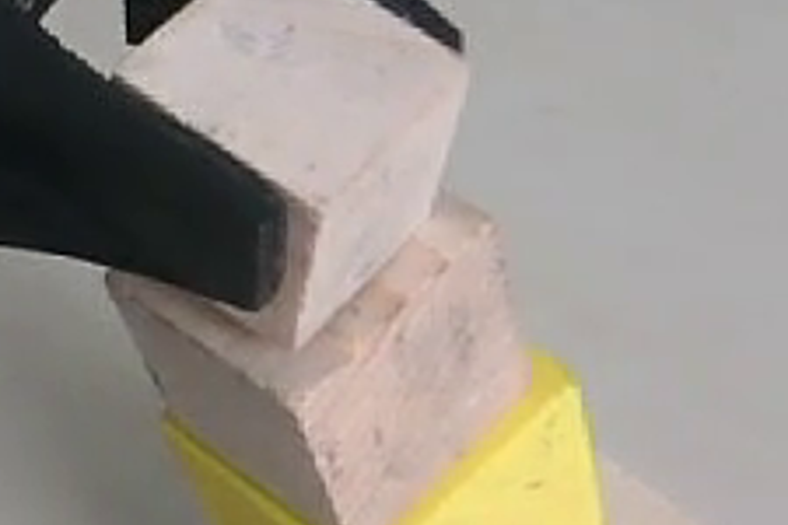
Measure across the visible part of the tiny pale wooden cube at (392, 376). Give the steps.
True size ≈ 6.6 cm
Edge pixels: (184, 425), (522, 346)
Apparent size = √((522 − 184)² + (425 − 346)²) = 347 px
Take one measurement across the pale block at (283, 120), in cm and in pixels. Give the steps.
True size ≈ 4.9 cm
Edge pixels: (179, 16), (402, 239)
Apparent size = √((402 − 179)² + (239 − 16)²) = 315 px
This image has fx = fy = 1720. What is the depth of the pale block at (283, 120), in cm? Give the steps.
Depth = focal length × true size / apparent size = 1720 × 4.9 / 315 = 26.8 cm
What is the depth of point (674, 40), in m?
0.576
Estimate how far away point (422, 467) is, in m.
0.314
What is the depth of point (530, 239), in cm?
53.8
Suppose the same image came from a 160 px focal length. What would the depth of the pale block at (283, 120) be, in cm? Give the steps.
Depth = focal length × true size / apparent size = 160 × 4.9 / 315 = 2.5 cm
